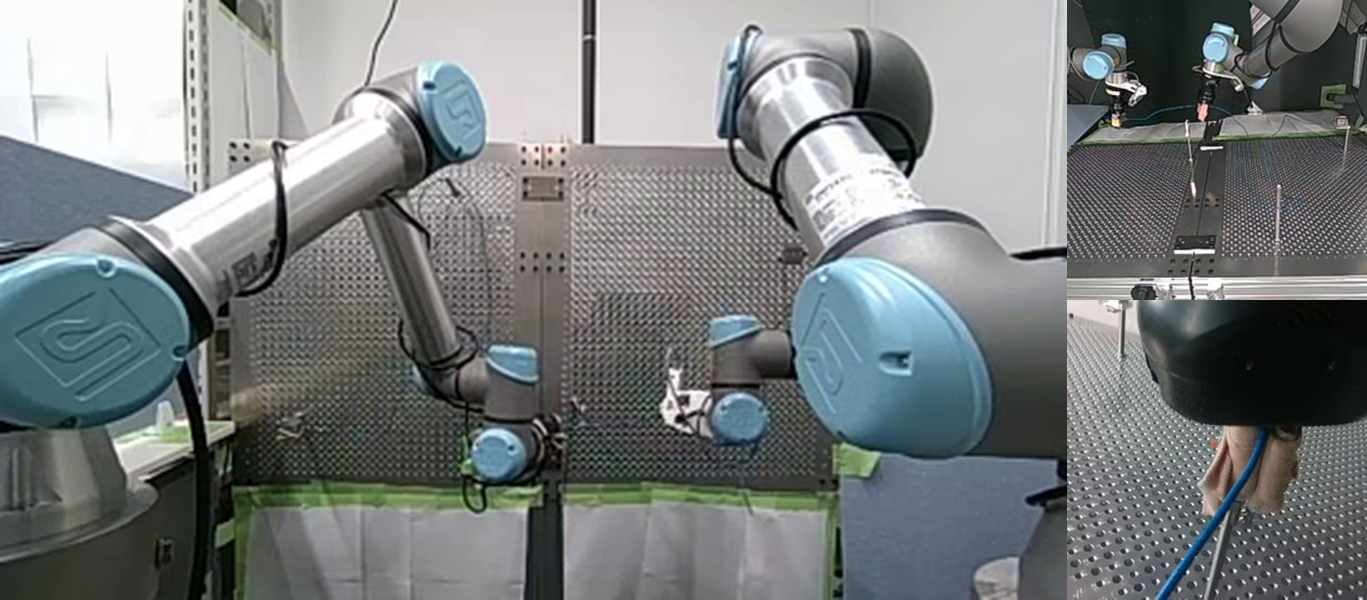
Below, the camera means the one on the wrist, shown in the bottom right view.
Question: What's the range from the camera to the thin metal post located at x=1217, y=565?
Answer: 28.0cm

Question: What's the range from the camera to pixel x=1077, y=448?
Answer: 48.3cm

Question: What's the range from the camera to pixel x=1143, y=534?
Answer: 37.6cm

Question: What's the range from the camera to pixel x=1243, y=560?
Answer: 36.8cm

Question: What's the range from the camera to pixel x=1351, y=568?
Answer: 38.3cm

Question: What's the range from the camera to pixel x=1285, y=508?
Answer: 45.0cm

